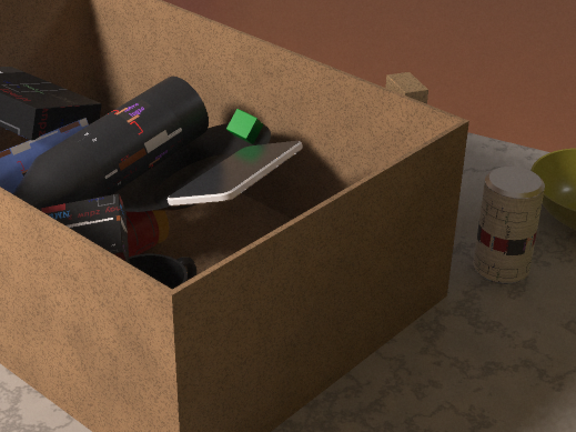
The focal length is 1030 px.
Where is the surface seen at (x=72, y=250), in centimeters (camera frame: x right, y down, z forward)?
(-17.5, 2.8, 85.4)

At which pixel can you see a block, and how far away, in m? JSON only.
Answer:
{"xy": [244, 126], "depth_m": 1.151}

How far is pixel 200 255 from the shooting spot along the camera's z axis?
1.203 metres

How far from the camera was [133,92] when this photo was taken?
4.573ft

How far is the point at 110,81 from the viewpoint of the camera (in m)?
1.420

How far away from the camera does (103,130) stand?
3.681 ft

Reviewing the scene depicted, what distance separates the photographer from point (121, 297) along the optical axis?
83.1cm

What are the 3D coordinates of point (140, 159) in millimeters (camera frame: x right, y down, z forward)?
(-160, -61, 1136)

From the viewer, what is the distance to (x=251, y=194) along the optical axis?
1.309 m

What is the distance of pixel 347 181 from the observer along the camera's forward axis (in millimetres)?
1179

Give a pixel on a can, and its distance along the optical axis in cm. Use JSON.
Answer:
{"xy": [508, 224], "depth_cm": 112.3}

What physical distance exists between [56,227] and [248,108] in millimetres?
438

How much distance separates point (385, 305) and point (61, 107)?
1.393 feet

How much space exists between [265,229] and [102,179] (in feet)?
0.754

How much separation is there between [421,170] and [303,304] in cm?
18.3

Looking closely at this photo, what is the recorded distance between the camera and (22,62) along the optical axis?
1342mm

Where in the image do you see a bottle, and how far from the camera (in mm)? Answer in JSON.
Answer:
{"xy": [117, 147], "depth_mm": 1117}
